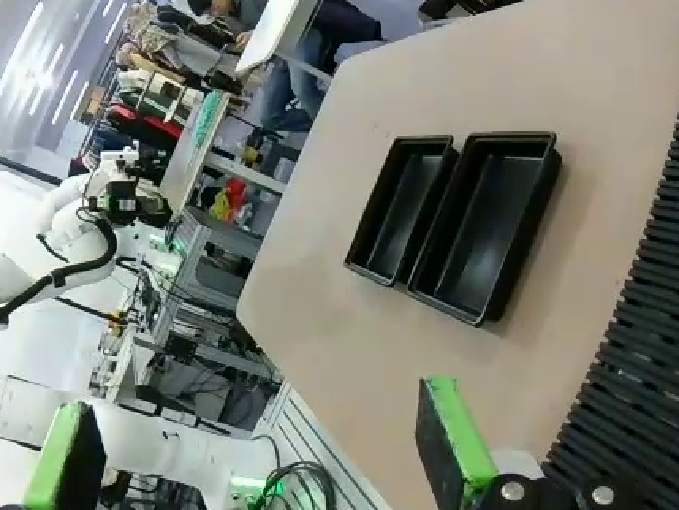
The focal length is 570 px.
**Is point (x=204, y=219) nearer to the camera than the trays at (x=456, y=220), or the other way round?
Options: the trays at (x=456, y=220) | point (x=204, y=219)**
the trays at (x=456, y=220)

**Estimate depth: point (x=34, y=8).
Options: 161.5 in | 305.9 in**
161.5 in

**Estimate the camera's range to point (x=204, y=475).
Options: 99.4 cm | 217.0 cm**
99.4 cm

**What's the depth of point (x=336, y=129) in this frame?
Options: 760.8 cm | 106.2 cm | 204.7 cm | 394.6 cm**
106.2 cm

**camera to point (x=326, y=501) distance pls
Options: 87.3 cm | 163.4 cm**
87.3 cm

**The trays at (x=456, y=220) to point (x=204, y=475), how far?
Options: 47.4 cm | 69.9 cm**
69.9 cm

